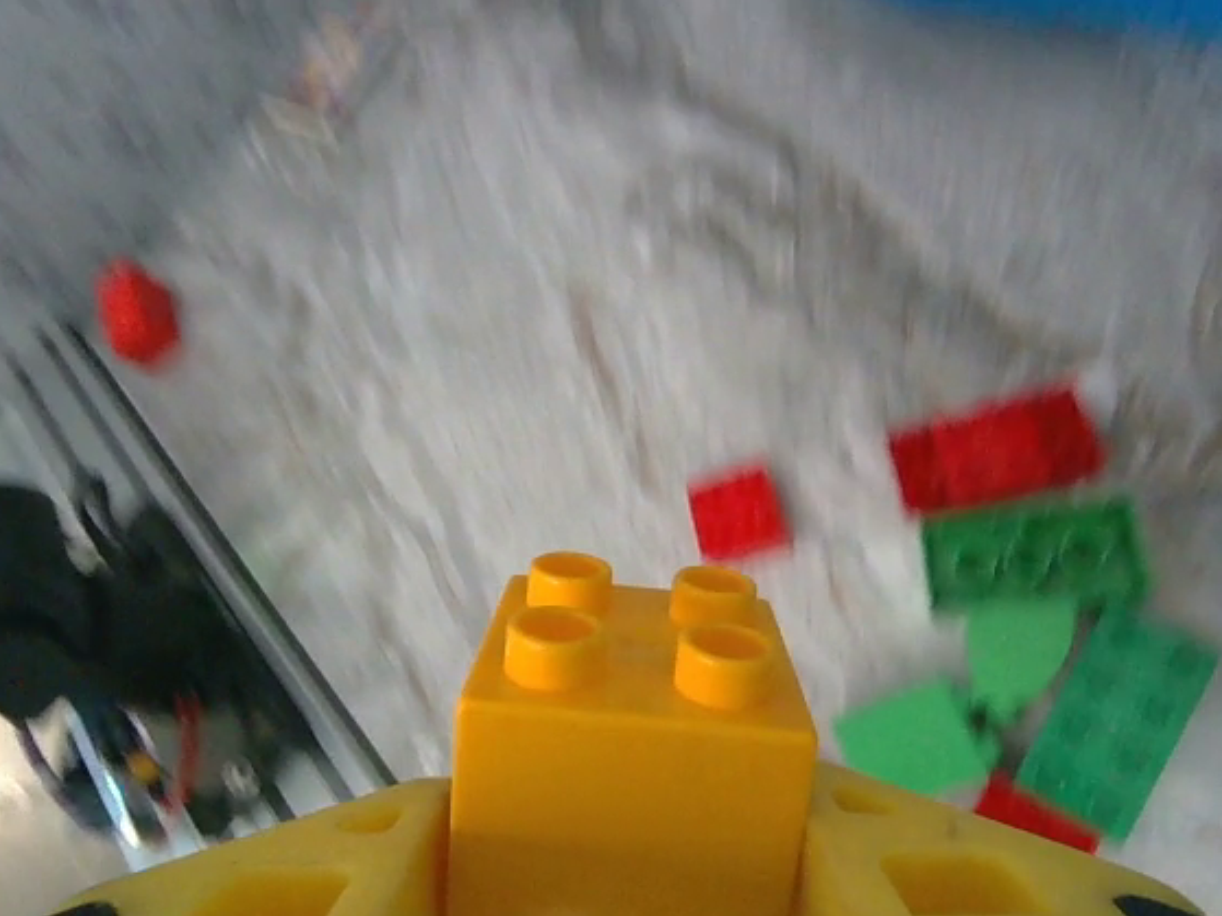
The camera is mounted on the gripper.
- Suppose the picture is mirrored top-to-bottom. Is the loose legos then to the left or right of the orange-yellow brick @ <635, 750>?
= right
- Which appears later when sweeping across the photo from left to right, the orange-yellow brick @ <635, 750> or the loose legos?
= the loose legos
